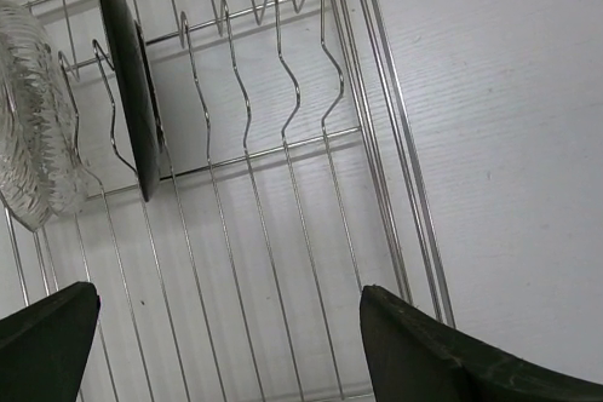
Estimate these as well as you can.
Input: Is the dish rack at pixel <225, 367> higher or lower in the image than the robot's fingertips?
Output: lower
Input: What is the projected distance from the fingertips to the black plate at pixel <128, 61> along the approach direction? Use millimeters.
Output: 169 millimeters
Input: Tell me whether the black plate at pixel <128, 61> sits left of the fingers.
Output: yes
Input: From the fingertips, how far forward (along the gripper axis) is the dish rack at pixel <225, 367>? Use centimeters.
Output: 8.8 centimeters
